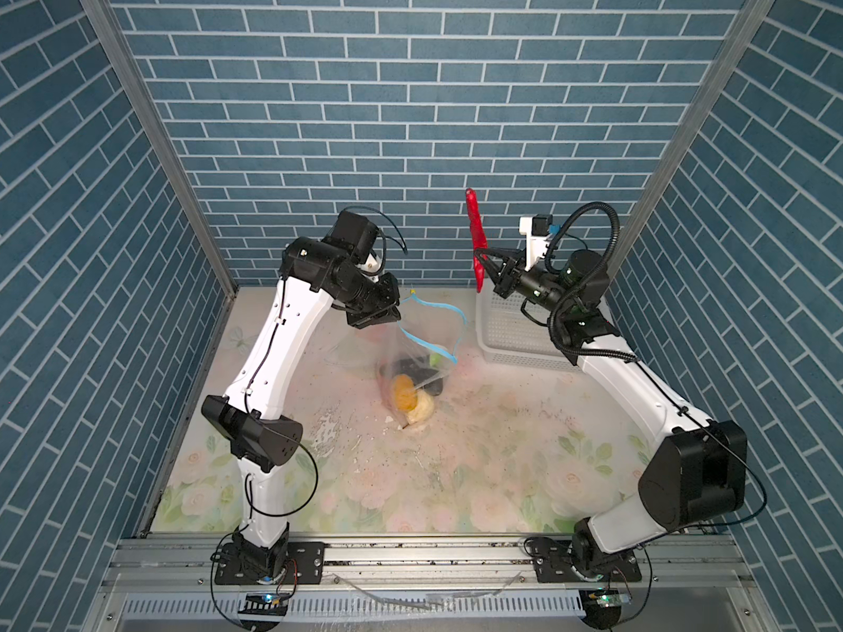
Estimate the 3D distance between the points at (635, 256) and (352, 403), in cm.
88.7
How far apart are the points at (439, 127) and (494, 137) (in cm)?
13.3
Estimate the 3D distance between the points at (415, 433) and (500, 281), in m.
0.44
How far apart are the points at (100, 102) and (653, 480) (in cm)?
110.7
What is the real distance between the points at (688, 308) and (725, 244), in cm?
16.6
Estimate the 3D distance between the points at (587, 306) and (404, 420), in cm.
50.0
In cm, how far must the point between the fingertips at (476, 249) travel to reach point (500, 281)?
8.4
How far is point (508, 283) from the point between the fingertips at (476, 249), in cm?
10.6
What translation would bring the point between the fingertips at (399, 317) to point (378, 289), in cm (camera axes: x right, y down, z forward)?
-3.6, -4.6, -9.6
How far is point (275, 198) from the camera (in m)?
1.03
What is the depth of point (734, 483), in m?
0.45
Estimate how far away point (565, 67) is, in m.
0.80
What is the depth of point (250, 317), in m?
1.16
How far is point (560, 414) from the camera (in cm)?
96.3
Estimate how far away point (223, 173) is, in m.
0.97
